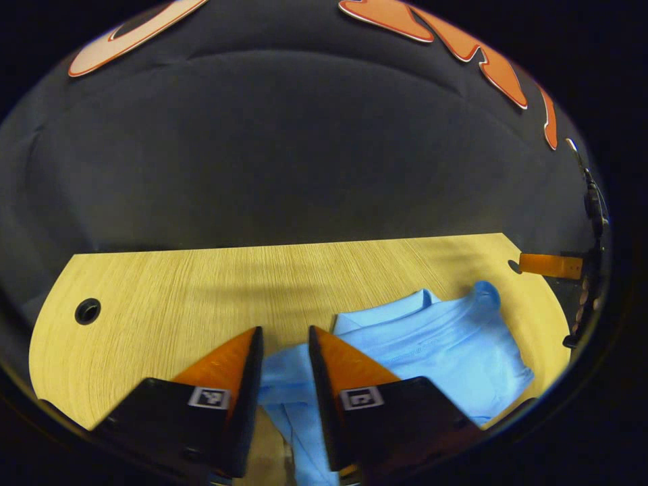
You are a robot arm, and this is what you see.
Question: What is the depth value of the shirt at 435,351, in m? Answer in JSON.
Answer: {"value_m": 0.189}

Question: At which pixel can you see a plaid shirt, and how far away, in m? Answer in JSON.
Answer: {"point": null, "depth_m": null}

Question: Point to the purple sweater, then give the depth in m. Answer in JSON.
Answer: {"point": null, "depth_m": null}

